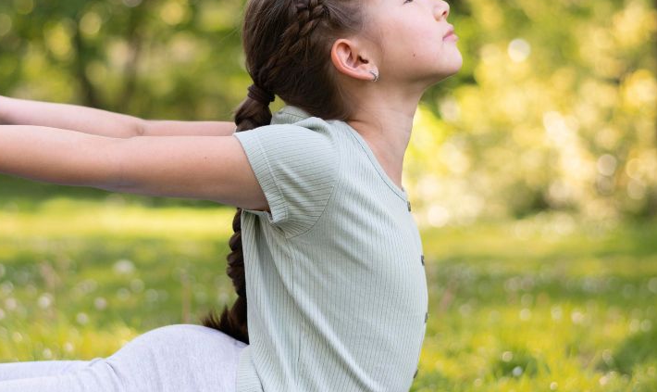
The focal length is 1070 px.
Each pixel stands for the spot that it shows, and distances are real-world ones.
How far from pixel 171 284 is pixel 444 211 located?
8.91m

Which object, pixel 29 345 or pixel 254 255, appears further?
pixel 29 345

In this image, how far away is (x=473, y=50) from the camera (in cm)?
1581

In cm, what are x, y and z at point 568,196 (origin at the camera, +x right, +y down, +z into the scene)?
(321, 0, 1453)

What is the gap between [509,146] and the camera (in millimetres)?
15416

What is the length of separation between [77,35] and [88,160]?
79.0ft

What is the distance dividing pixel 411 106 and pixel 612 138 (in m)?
12.9

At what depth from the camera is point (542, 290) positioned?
6.07m

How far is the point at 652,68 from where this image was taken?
26866 mm

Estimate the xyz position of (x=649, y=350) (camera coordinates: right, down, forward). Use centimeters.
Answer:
(129, 62, 442)

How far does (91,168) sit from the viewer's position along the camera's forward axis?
6.64 feet

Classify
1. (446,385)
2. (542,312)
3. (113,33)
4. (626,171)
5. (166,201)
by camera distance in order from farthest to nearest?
(113,33)
(166,201)
(626,171)
(542,312)
(446,385)

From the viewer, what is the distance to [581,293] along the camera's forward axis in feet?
19.7

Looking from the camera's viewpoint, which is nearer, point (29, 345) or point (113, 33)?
point (29, 345)

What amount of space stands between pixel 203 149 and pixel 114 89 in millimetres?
27130

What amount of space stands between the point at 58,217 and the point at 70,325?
8.98m

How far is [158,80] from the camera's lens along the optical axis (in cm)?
2813

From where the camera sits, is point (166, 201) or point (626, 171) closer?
point (626, 171)

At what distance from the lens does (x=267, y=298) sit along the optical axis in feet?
7.34

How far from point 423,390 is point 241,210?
1619 mm

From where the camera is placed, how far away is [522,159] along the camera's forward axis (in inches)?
594

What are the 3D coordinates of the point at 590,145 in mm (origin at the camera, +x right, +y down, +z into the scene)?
(3564, -697, 14787)

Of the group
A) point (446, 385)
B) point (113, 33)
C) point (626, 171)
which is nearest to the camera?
point (446, 385)
